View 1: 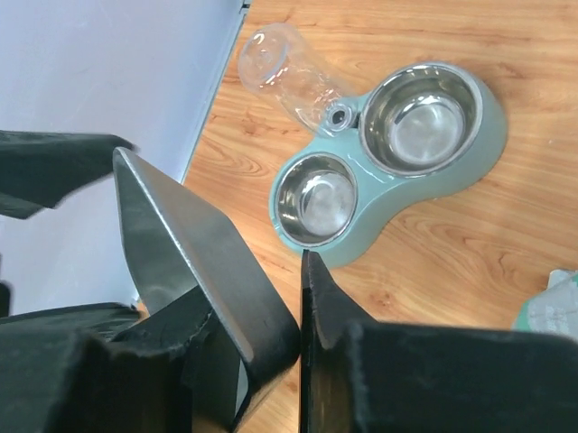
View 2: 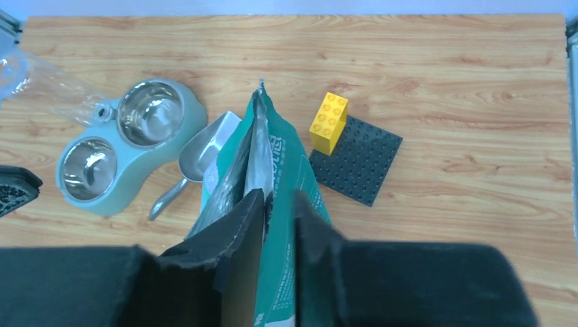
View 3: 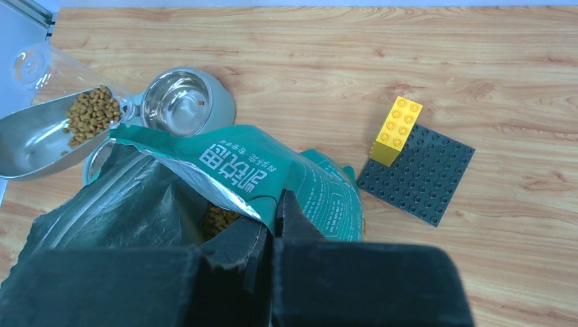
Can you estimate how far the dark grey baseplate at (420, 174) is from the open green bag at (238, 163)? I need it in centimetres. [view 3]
37.3 centimeters.
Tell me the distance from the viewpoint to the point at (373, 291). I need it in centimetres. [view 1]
47.8 centimeters.
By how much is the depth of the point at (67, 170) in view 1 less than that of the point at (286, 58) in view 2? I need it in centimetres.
40.5 centimeters.
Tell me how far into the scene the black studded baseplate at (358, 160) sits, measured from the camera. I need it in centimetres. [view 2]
48.8 centimeters.
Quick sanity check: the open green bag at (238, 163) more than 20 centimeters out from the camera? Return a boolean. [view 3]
False
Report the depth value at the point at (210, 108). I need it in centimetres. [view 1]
69.1 centimeters.
